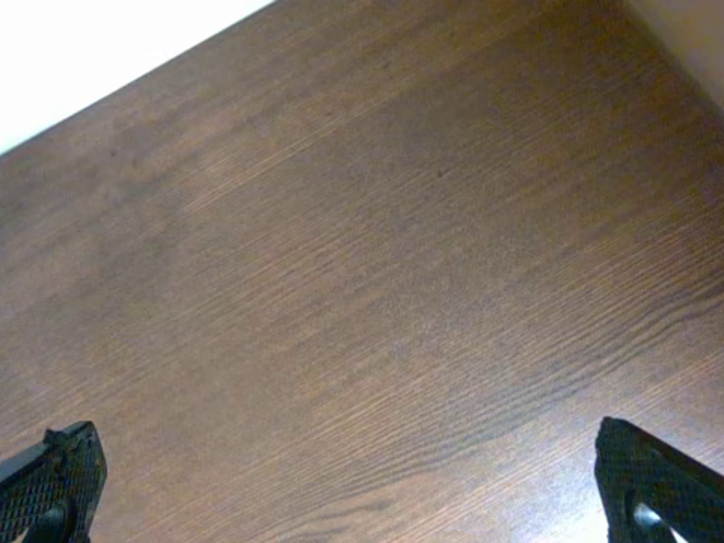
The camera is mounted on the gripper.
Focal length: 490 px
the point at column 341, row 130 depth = 417 mm
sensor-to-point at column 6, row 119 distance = 402 mm
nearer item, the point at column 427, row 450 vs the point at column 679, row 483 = the point at column 679, row 483
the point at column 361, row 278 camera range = 388 mm
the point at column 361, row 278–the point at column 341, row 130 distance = 130 mm
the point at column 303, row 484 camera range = 356 mm
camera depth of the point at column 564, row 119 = 407 mm
